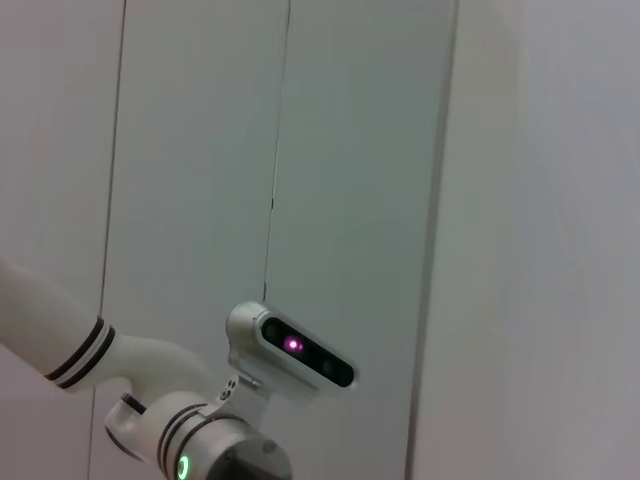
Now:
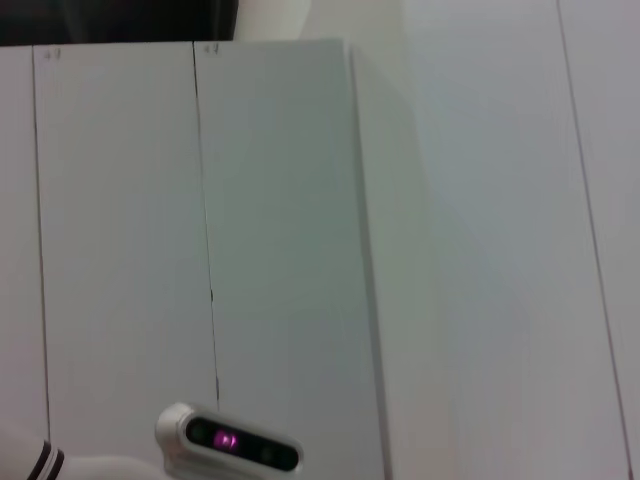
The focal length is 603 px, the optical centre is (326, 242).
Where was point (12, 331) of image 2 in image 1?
[76, 197]
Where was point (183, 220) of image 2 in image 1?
[253, 118]
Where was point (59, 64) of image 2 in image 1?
out of view
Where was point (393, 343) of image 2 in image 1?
[442, 279]
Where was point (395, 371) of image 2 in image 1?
[438, 306]
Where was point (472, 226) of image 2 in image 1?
[557, 174]
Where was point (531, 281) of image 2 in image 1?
[611, 243]
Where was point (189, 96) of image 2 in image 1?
out of view
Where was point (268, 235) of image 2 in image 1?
[335, 148]
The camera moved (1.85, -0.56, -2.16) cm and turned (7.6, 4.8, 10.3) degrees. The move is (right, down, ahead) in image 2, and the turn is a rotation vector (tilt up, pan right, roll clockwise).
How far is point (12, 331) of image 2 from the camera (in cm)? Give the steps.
Match in image 1: (76, 197)
Lens distortion: small
With the camera's turn undone = (76, 197) rotated by (-7.6, -4.8, -10.3) degrees = (17, 329)
Shift in x = 17 - 12 = 5 px, too small to triangulate
Depth by eye ≈ 137.6 cm
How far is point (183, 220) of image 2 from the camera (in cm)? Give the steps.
Match in image 1: (253, 118)
Lens distortion: small
With the camera's turn undone = (253, 118) rotated by (-7.6, -4.8, -10.3) degrees = (189, 217)
Shift in x = 189 - 183 = 6 px, too small to triangulate
Depth by eye ≈ 143.1 cm
